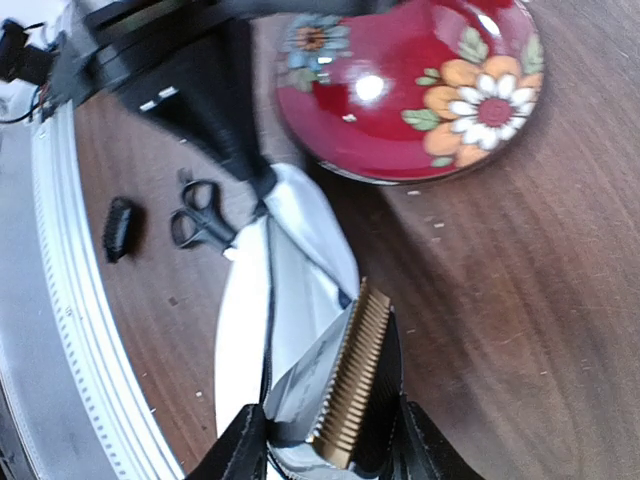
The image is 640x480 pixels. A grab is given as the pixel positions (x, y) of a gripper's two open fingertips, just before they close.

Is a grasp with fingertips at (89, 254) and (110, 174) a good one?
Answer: No

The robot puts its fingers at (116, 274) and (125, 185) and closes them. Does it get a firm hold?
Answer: Yes

